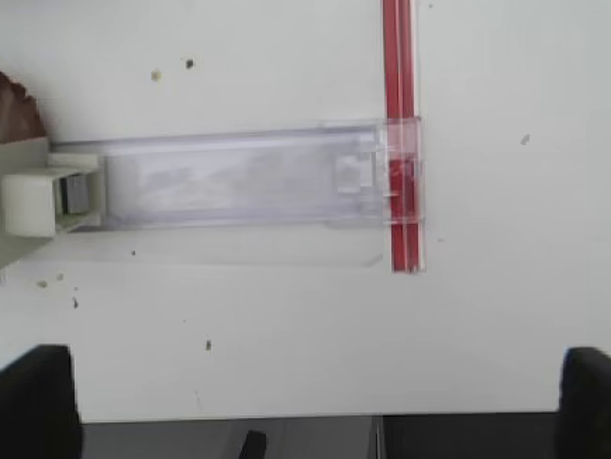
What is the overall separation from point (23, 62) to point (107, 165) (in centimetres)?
4.8

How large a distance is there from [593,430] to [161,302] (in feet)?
0.631

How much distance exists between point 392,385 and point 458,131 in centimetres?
10.1

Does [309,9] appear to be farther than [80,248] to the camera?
No

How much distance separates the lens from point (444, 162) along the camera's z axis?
0.251m

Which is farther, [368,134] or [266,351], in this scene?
[266,351]

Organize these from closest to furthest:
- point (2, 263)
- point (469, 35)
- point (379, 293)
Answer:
point (2, 263) → point (469, 35) → point (379, 293)

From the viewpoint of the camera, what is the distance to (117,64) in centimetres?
25.2

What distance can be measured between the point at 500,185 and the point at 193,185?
11.4 cm

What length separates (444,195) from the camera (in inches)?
9.97

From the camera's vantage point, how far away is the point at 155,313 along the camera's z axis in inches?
10.65

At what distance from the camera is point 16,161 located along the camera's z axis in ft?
0.739

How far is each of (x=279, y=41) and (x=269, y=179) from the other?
50 millimetres

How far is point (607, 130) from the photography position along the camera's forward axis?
24.4 cm

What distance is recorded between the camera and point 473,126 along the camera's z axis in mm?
247

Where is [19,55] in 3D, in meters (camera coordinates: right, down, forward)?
(-0.105, -0.064, 0.254)

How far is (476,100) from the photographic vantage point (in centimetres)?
24.5

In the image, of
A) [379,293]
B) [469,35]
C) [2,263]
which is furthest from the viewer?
[379,293]

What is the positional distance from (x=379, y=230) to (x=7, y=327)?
0.495ft

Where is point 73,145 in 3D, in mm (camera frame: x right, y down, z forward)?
(-86, -31, 258)

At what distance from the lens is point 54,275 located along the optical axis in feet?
0.887

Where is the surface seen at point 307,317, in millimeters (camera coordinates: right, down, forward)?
(1, 34, 266)

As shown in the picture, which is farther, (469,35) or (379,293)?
(379,293)
